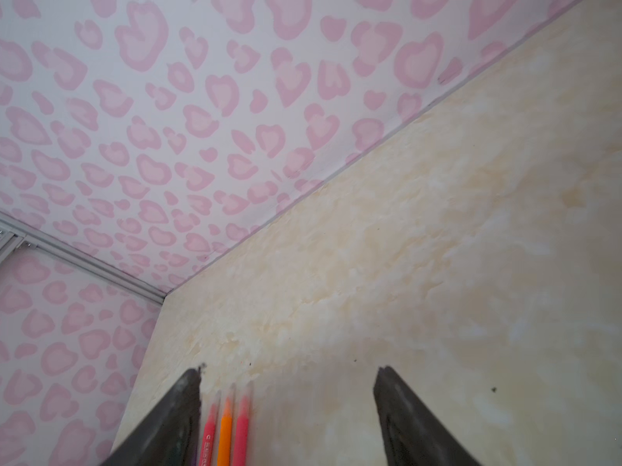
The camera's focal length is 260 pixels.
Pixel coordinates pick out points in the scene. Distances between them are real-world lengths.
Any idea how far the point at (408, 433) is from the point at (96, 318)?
35.1 inches
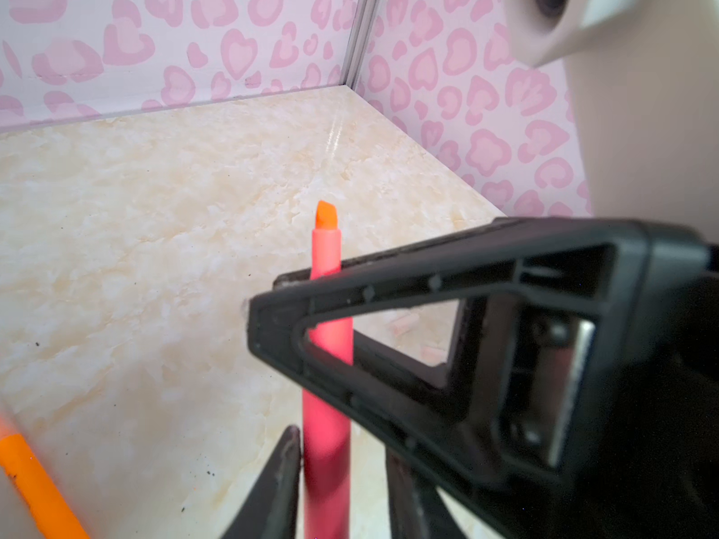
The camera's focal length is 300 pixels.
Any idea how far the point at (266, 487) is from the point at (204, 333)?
10.1 inches
